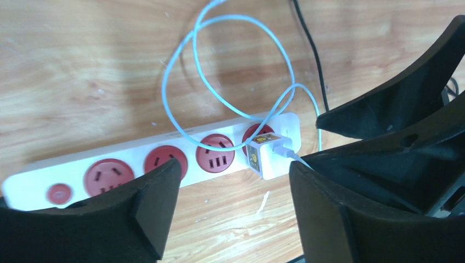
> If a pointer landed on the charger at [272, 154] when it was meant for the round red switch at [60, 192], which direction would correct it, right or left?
Left
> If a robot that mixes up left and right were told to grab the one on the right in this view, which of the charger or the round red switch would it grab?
The round red switch
